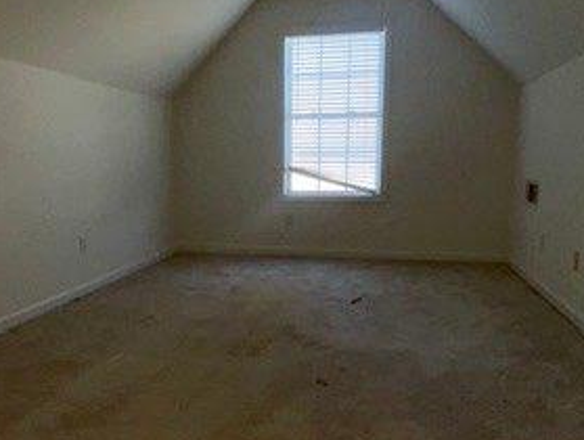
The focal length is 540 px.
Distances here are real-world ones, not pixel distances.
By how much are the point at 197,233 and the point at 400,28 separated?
2693 millimetres

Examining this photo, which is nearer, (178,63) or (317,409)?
(317,409)

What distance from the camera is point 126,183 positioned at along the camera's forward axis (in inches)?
178

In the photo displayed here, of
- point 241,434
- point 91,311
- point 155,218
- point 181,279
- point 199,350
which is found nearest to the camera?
point 241,434

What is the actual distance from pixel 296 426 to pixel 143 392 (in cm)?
70

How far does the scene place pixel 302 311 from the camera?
342cm

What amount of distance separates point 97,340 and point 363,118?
3.28 meters

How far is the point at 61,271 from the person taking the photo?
3613 millimetres

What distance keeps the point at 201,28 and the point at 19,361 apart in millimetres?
3085

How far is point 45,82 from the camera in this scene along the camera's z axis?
3.43m

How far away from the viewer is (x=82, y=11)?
124 inches

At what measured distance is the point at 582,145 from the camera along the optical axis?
3.25m

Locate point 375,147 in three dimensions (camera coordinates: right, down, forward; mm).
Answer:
(757, -658, 5155)

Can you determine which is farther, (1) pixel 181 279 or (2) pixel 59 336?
(1) pixel 181 279

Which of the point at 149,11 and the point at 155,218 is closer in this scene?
the point at 149,11

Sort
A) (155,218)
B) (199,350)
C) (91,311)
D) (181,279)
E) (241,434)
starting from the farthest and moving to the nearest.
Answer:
1. (155,218)
2. (181,279)
3. (91,311)
4. (199,350)
5. (241,434)

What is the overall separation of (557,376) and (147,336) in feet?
6.73

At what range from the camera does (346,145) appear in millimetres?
5200

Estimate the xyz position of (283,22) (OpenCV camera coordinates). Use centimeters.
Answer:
(-11, -180, 507)

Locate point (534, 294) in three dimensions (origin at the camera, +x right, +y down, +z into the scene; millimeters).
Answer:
(1706, 545, 3930)

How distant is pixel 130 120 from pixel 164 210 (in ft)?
3.33

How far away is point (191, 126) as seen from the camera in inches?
209

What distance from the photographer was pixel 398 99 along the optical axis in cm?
499
